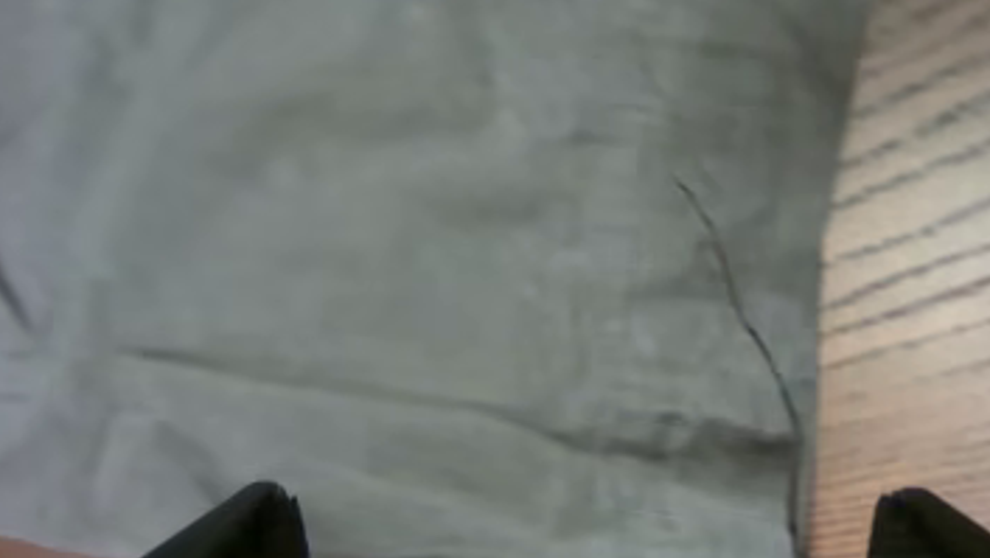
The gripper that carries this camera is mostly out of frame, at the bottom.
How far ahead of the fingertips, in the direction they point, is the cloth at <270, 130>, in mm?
151 mm.
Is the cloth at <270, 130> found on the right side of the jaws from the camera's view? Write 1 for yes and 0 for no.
0
